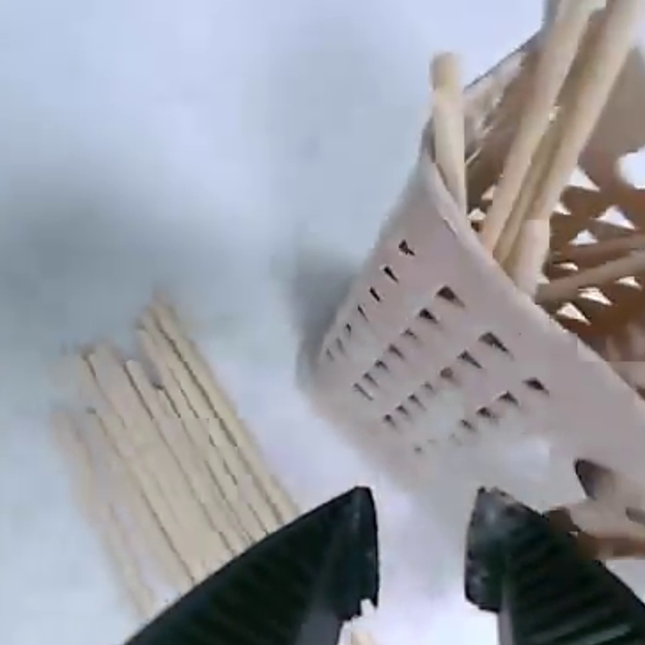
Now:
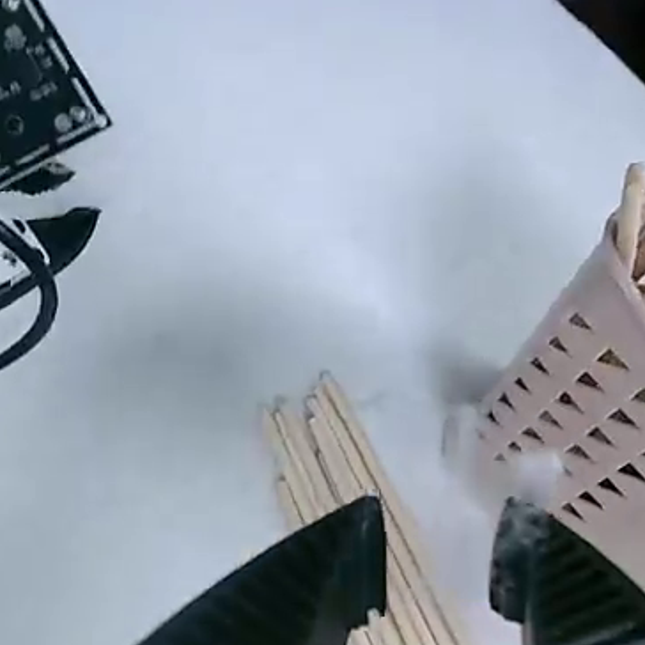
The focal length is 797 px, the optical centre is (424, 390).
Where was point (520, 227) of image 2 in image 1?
[383, 97]
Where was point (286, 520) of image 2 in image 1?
[115, 473]
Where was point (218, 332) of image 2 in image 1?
[14, 253]
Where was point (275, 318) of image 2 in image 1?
[86, 229]
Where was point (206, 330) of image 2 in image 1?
out of view
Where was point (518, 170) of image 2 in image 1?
[379, 25]
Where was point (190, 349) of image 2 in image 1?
out of view
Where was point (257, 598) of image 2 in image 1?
on the gripper
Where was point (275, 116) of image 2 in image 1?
out of view
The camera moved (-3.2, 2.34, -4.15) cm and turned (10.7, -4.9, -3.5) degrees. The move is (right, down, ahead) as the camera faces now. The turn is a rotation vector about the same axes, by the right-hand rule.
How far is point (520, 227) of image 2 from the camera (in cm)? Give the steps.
Same point in image 1: (383, 97)
Lens distortion: small
Without the rotation = (383, 97) rotated by (-10.7, 4.9, 3.5) degrees = (464, 257)
Shift in x = 464 - 520 = -56 px
Pixels from centre = 464 - 424 = 40 px
Depth = (focal length * move right - pixels from centre * move ahead) / shift = (797 * (-3.2) - 40 * (-4.15)) / (-56) = (-2550.4 - (-166)) / (-56) = -2384.4 / (-56) = 42.6 cm
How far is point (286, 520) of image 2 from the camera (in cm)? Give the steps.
Same point in image 1: (115, 473)
Lens distortion: small
Without the rotation = (115, 473) rotated by (-10.7, 4.9, 3.5) degrees = (173, 606)
Shift in x = 173 - 286 = -113 px
Pixels from centre = 173 - 424 = -251 px
Depth = (focal length * move right - pixels from centre * move ahead) / shift = (797 * (-3.2) - (-251) * (-4.15)) / (-113) = (-2550.4 - 1041.65) / (-113) = -3592.05 / (-113) = 31.8 cm
